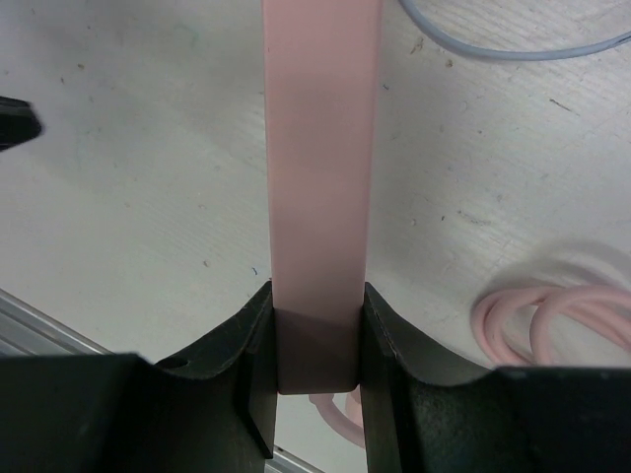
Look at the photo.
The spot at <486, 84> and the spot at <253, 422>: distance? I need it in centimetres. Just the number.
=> 15.4
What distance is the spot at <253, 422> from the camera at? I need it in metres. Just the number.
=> 0.078
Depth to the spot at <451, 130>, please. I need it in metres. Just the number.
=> 0.170
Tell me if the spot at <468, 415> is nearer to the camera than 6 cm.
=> yes
